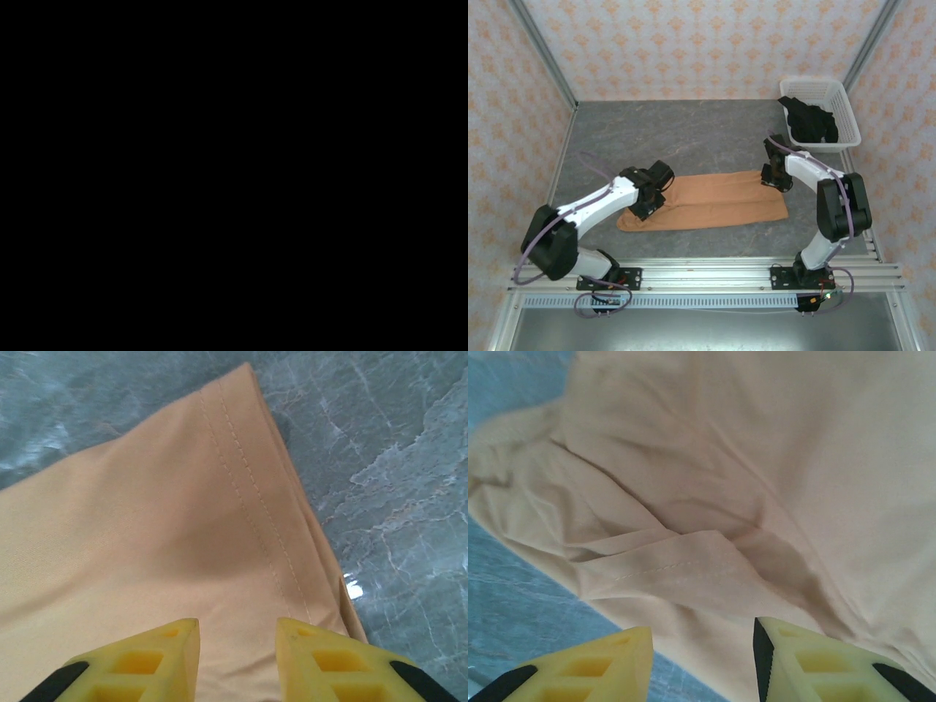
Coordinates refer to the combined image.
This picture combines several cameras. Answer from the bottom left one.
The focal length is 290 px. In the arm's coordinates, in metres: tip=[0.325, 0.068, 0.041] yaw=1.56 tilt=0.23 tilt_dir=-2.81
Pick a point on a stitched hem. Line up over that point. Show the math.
Stitched hem: pixel (248, 504)
Spot straight below the gripper: (241, 603)
Offset right in the image ≈ 0.003 m
Offset up in the image ≈ 0.040 m
Image right, in the arm's axes = (cos(yaw), sin(yaw)) = (cos(1.56), sin(1.56)) = (0.011, 1.000)
Image up, in the arm's axes = (-sin(yaw), cos(yaw)) = (-1.000, 0.011)
Move = offset right × image right + offset up × image up = 0.003 × (0.011, 1.000) + 0.040 × (-1.000, 0.011) = (-0.040, 0.003) m
New position = tip + move = (0.325, 0.068) + (-0.040, 0.003) = (0.285, 0.071) m
Length of the move = √((-0.040)² + 0.003²) = 0.040 m
Lined up to begin with (within 0.02 m)? 0.040 ≥ 0.02, so no
